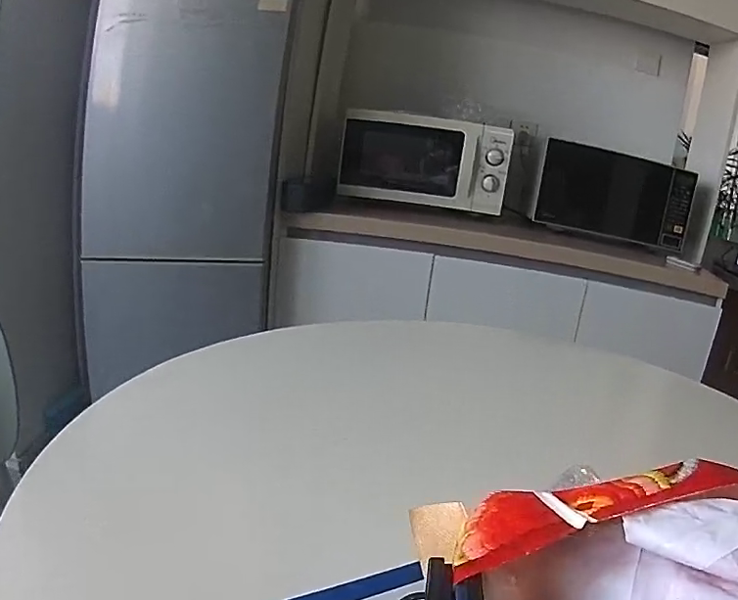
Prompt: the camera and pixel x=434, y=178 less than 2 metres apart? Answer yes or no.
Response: Yes.

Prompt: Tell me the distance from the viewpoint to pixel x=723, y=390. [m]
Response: 1.950

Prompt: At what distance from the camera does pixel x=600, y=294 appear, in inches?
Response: 56.4

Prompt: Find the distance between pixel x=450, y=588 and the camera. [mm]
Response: 102

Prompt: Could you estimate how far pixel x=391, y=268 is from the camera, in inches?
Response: 58.8

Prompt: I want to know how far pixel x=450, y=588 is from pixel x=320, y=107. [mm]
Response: 1687

